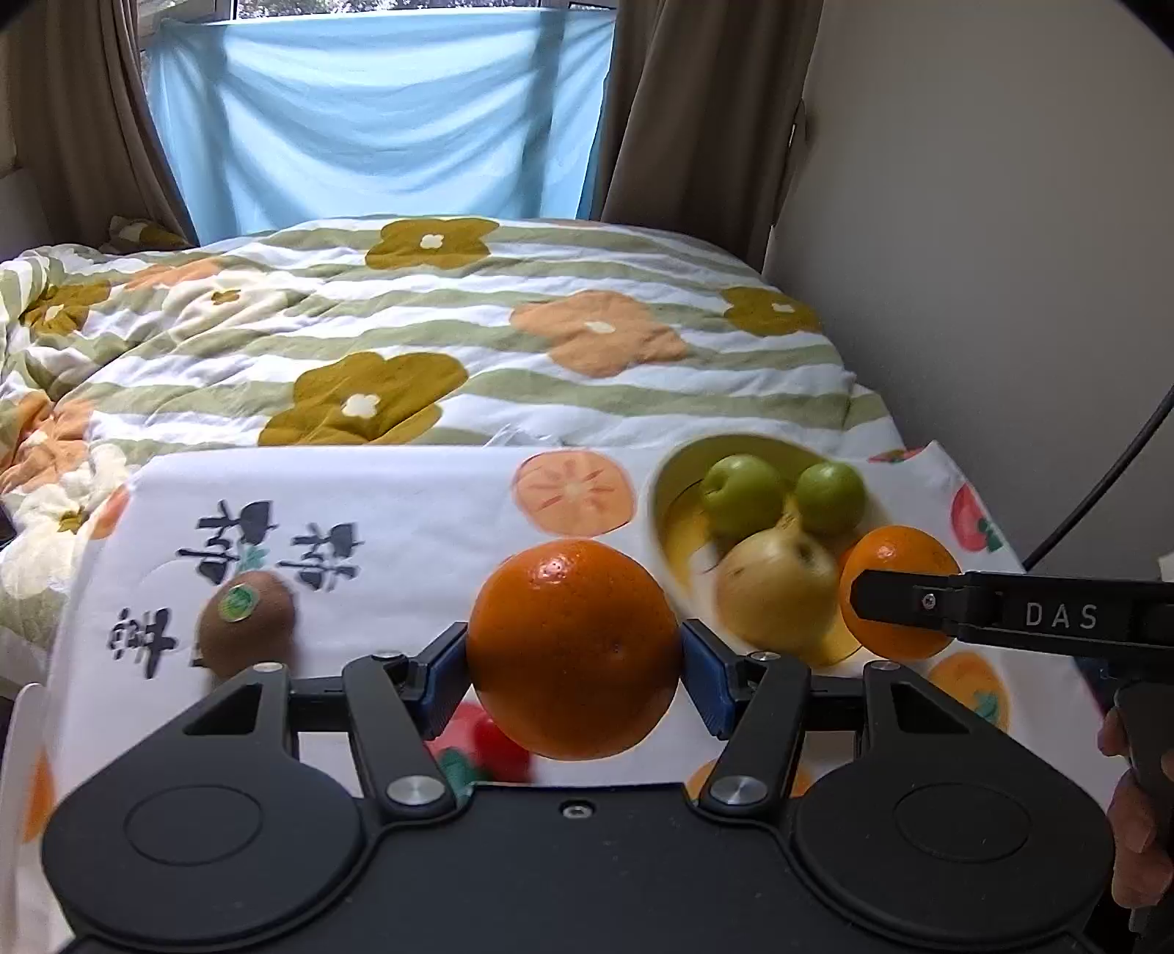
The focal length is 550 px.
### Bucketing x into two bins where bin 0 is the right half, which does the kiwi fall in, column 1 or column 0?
column 1

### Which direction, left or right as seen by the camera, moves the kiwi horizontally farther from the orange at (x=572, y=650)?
left

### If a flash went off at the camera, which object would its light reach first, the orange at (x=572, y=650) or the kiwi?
the orange

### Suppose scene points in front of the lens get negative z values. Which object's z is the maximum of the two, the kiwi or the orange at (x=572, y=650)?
the orange

